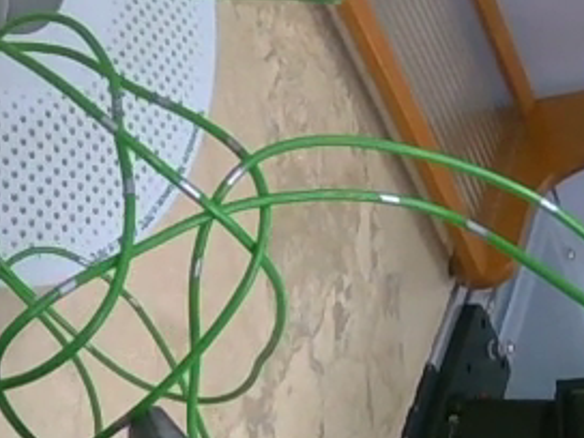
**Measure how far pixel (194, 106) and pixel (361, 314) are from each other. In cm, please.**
25.5

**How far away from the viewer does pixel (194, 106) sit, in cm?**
32.4

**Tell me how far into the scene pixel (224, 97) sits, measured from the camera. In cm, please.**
45.9

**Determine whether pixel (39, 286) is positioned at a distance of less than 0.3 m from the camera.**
yes

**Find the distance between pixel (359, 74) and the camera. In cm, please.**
57.7

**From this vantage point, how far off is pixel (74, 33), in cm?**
27.7

